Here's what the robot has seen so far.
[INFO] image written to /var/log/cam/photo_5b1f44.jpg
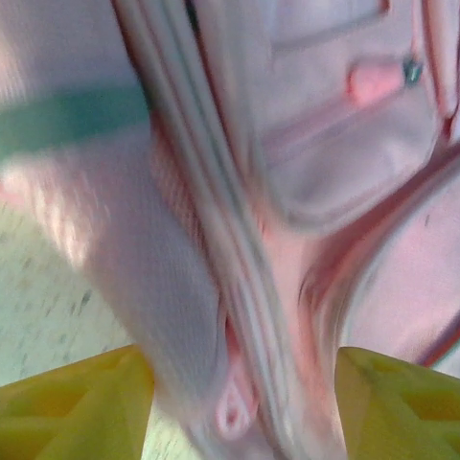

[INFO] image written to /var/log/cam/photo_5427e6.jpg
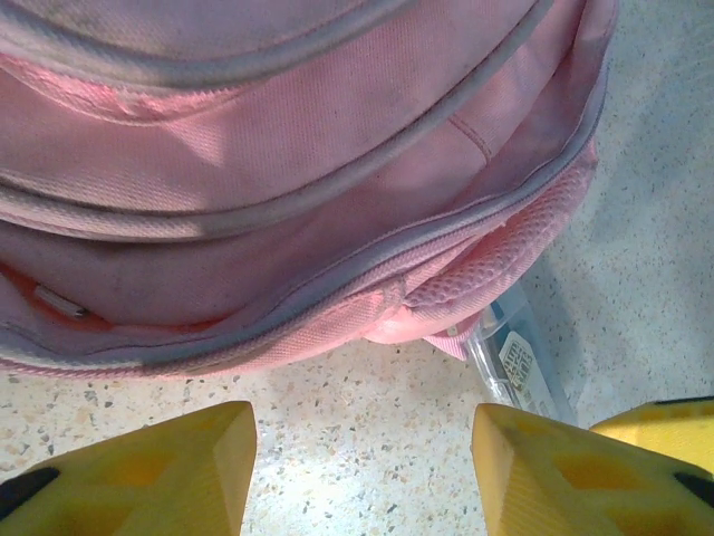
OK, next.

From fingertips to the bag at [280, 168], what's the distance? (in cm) roughly 6.2 centimetres
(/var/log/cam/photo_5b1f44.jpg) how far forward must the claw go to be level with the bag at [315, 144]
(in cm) roughly 6.8 centimetres
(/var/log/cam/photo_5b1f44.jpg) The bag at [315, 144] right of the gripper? yes
